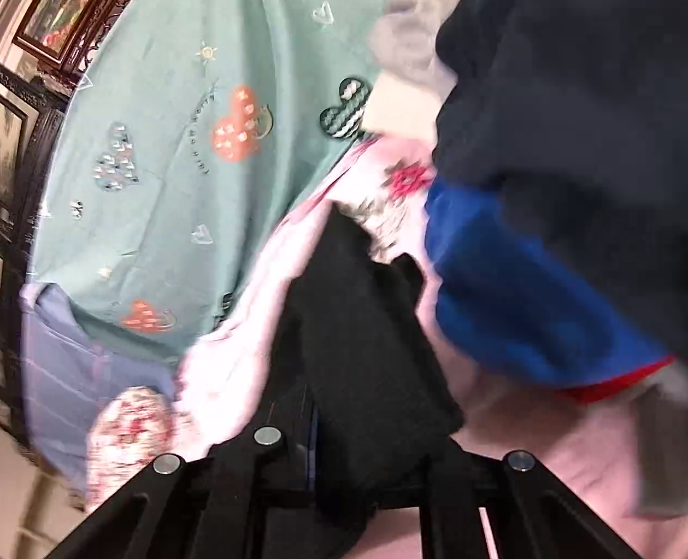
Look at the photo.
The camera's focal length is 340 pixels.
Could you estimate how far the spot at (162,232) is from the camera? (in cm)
71.4 cm from the camera.
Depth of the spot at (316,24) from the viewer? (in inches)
21.4 in, roughly.
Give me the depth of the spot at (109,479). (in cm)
About 67.6 cm from the camera.
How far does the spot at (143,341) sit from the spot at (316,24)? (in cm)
Straight line: 97.9 cm.
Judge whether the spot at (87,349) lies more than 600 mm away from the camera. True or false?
true
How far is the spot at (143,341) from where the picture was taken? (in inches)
Its depth is about 35.7 in.
